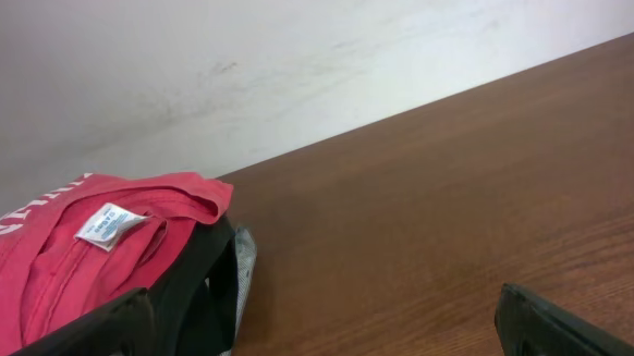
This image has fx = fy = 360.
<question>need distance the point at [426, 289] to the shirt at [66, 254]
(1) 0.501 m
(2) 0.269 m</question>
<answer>2</answer>
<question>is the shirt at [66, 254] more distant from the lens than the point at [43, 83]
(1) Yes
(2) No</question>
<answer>2</answer>
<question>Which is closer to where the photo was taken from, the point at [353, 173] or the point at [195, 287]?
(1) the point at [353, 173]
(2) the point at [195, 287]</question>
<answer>2</answer>
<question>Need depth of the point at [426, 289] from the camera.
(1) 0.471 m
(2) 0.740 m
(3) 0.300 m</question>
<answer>3</answer>
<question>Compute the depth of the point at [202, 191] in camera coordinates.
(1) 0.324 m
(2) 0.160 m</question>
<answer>1</answer>
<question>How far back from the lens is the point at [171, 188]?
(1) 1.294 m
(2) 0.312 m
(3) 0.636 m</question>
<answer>2</answer>
